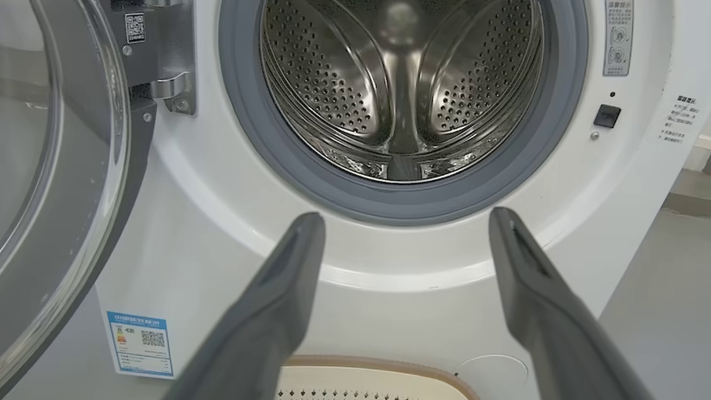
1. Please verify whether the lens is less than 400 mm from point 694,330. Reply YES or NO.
NO.
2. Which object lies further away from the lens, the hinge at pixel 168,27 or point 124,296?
I think point 124,296.
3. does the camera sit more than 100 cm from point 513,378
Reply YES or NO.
NO.
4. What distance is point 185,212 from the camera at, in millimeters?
The depth is 420 mm.
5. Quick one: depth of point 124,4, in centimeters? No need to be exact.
It's roughly 28 cm from the lens.
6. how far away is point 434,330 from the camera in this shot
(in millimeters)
499 mm or so.
